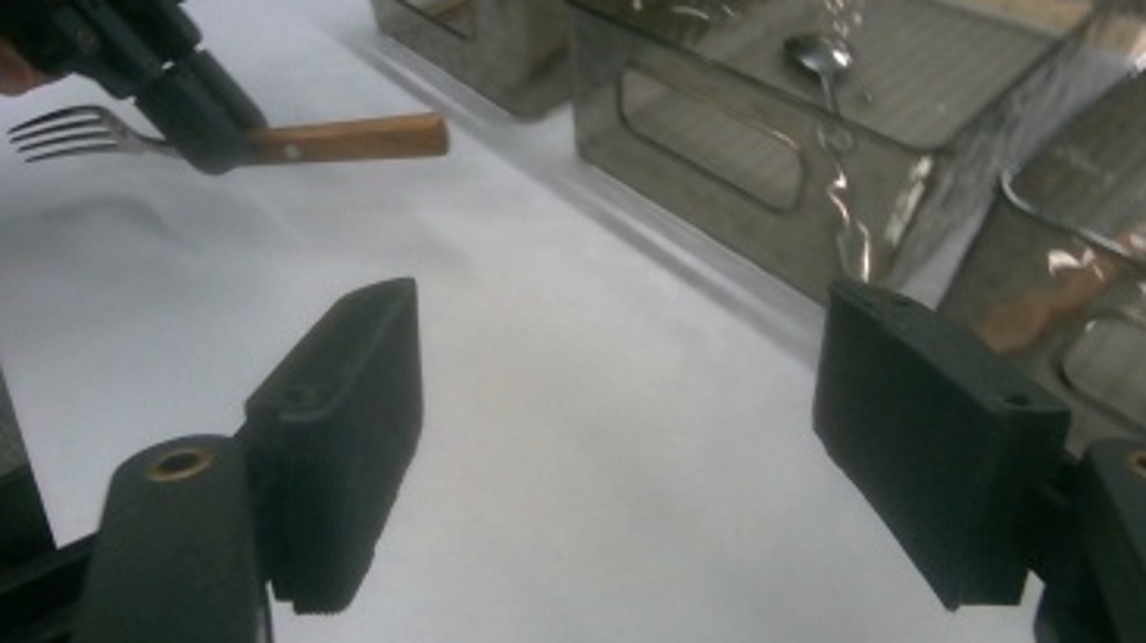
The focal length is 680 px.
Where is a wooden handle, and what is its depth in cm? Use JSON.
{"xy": [382, 138], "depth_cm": 26.2}
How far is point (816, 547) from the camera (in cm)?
19.1
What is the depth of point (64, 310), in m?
0.268
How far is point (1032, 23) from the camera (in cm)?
37.1
